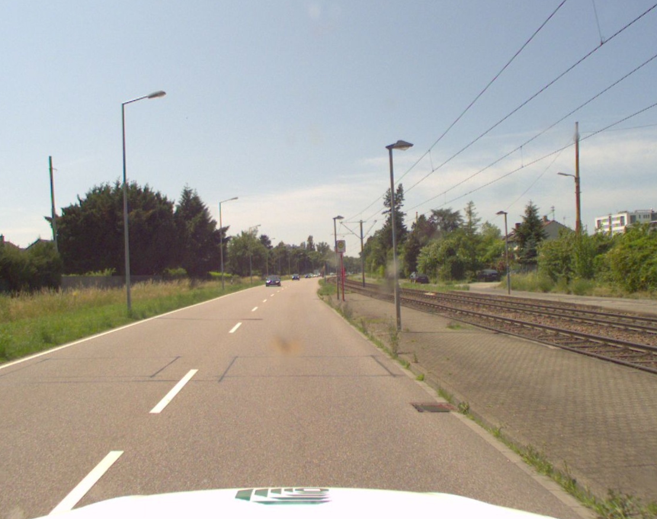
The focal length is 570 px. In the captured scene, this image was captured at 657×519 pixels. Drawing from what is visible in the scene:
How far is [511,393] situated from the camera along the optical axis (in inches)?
277

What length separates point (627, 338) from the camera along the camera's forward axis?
544 inches

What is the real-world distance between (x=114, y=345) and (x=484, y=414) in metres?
9.20

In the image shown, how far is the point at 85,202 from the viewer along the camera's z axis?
5557 centimetres

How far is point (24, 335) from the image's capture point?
13142mm

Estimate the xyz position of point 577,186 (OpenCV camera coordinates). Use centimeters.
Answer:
(1694, -490, 4176)

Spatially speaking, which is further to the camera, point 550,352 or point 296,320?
point 296,320

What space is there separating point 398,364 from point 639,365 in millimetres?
3601

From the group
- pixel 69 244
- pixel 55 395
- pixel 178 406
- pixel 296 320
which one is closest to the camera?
pixel 178 406

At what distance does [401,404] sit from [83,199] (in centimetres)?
5556

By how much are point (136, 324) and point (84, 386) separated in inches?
423

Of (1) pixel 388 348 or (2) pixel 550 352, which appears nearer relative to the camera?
(2) pixel 550 352

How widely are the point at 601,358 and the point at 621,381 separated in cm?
293

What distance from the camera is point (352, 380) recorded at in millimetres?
8464

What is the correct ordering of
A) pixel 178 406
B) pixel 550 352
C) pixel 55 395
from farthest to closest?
pixel 550 352 → pixel 55 395 → pixel 178 406

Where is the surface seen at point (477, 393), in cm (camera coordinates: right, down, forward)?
(178, 162, 722)

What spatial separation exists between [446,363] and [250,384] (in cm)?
329

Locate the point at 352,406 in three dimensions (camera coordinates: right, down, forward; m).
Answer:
(0.24, 1.71, 6.79)

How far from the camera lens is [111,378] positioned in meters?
8.52

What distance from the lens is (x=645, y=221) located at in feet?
190

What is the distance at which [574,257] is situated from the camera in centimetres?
4239

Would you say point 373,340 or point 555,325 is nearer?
point 373,340

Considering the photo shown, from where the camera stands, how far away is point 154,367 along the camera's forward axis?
948 centimetres
